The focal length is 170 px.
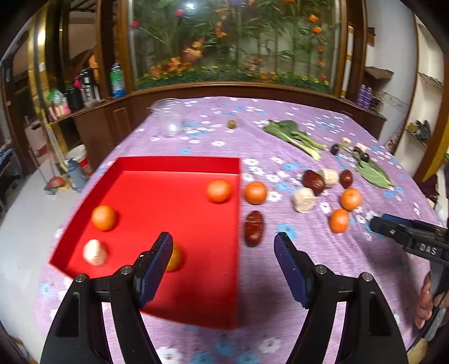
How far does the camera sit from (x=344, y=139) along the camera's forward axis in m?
0.39

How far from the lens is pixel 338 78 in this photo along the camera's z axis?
3.323 ft

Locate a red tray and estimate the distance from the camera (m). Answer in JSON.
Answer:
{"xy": [179, 165], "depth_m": 0.282}

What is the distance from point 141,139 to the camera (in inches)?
15.28

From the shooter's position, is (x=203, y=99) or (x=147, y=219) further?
(x=203, y=99)

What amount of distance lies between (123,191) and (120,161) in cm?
6.9

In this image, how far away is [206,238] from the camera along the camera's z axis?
20.0cm

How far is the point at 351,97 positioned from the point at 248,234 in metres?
1.77

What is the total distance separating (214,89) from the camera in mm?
1143

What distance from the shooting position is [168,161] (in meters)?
0.28

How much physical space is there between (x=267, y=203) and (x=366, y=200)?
0.20 meters

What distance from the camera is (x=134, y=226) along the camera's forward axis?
20.9cm

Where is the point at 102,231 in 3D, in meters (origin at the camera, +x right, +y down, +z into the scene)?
(-0.174, 0.061, 0.198)

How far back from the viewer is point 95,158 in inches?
52.98

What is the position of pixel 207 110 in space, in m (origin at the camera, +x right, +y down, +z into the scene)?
(-0.056, -0.260, 0.532)

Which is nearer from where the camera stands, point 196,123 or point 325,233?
point 325,233

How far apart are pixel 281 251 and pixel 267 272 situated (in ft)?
0.30

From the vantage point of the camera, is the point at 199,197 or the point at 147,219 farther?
the point at 199,197
